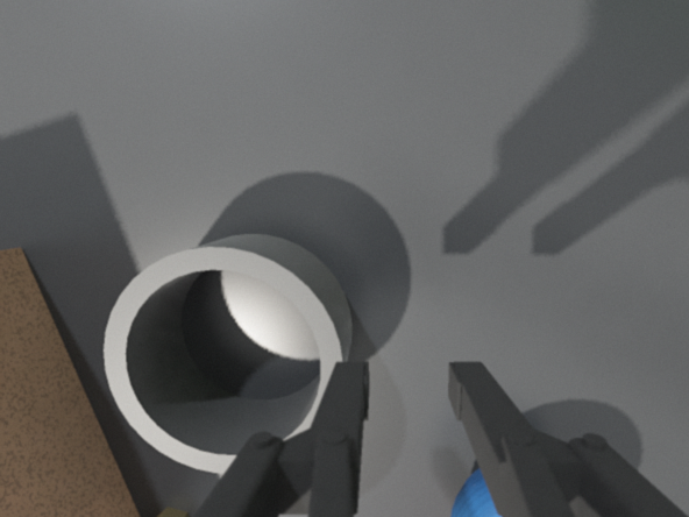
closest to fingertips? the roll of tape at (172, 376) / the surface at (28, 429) The roll of tape, it's closer.
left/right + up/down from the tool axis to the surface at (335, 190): 0.030 m to the left and 0.063 m up in the gripper's own frame.
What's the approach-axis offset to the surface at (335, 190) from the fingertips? Around 0.068 m to go.
